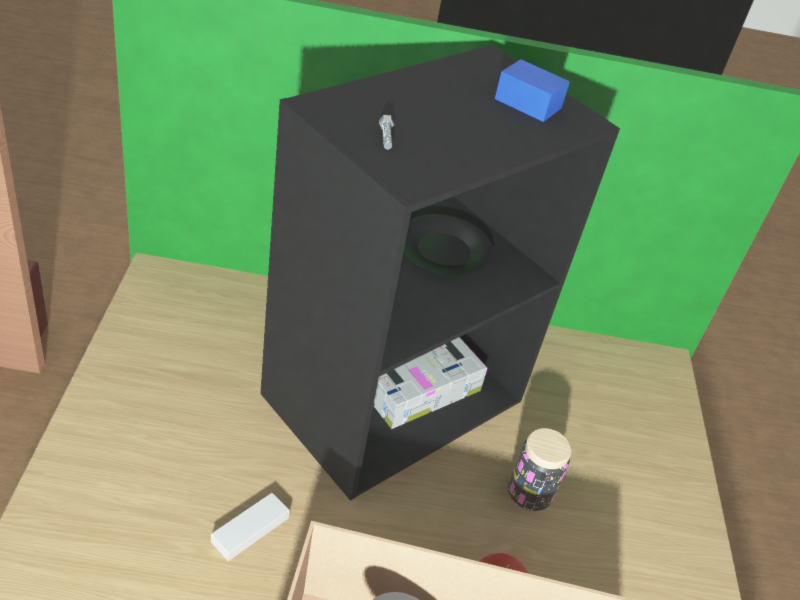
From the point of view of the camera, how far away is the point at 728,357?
3.024m

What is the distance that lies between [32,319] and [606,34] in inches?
67.83

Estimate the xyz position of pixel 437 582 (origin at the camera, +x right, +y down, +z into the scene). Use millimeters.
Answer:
(48, 363, 1144)

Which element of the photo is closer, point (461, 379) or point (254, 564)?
point (254, 564)

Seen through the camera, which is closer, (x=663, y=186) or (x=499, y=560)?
(x=499, y=560)

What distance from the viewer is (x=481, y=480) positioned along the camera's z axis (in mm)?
1411

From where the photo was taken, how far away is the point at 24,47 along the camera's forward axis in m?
3.827

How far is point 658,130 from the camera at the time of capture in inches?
55.55

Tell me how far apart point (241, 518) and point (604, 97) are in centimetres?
83.6

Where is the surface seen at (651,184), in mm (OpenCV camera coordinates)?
(417, -192, 1478)

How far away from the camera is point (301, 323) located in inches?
50.00

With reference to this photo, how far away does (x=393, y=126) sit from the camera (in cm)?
110.0

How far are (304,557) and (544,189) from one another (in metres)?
0.623

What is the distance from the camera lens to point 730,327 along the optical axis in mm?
3143

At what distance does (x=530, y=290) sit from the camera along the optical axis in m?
1.333

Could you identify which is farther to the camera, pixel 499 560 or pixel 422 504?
pixel 422 504

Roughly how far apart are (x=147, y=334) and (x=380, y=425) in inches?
17.20

